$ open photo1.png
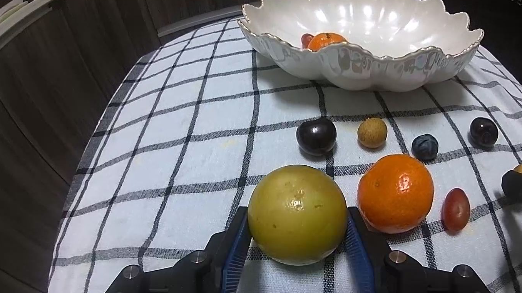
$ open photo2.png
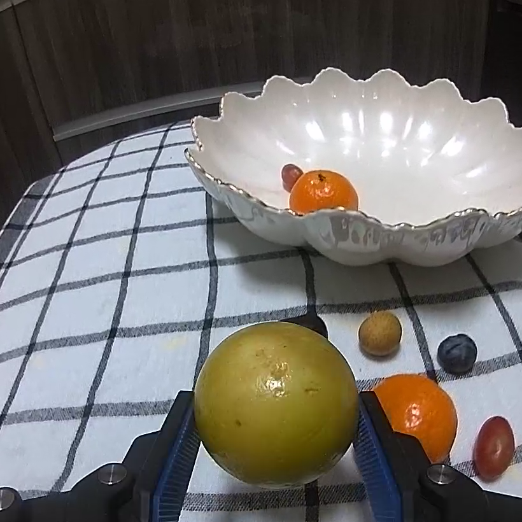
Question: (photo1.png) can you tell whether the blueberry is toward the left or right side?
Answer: Right

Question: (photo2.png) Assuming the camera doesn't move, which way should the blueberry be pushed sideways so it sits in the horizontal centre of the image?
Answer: Left

